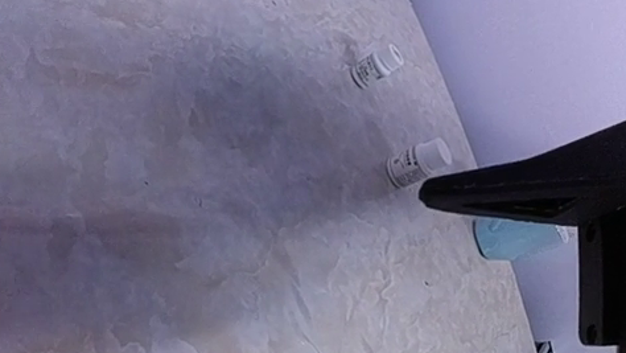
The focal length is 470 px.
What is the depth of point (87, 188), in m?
0.212
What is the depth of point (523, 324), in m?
0.645
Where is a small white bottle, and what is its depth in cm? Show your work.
Pixel: (383, 62)
Edges: (354, 81), (398, 52)
Size in the image = √((398 - 354)² + (81 - 52)²) = 53 px
Physical size ≈ 5.6 cm
Distance from the camera = focal length · physical size / size in the image = 470 · 5.6 / 53 = 49.7 cm
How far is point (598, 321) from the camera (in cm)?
15.0
